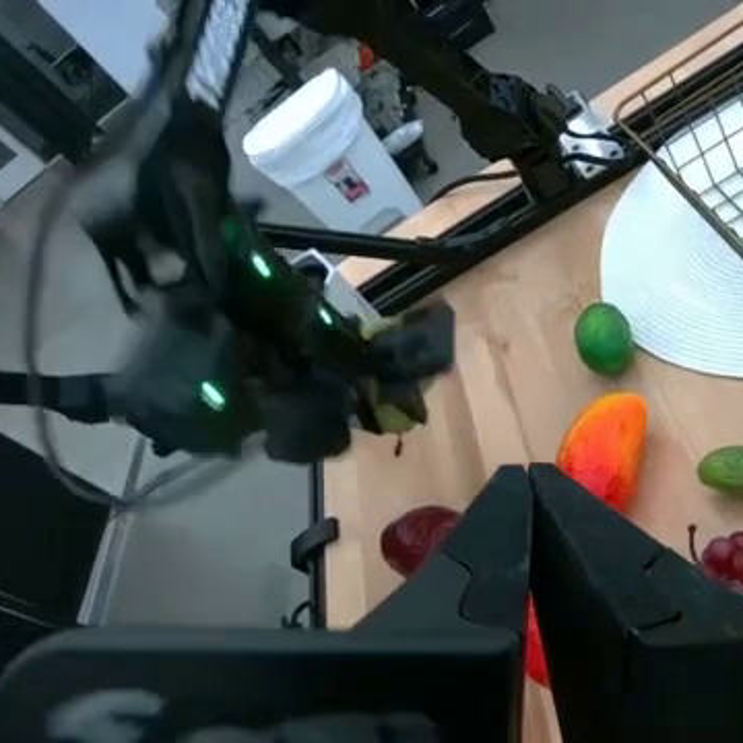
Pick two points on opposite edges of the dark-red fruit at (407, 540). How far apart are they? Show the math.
Actual size ~ 6.3 cm
Opposite edges: (386, 562), (442, 506)
Size in pixels = sqrt((442 - 386)**2 + (562 - 506)**2) = 79 px
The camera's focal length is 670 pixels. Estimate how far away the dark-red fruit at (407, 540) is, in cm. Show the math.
Depth = focal length * actual size / size in pixels = 670 * 6.3 / 79 = 53.4 cm
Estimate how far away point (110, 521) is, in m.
2.494
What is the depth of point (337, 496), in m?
0.690
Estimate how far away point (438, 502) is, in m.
0.609
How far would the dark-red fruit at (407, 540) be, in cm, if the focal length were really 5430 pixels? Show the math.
Depth = focal length * actual size / size in pixels = 5430 * 6.3 / 79 = 433.0 cm
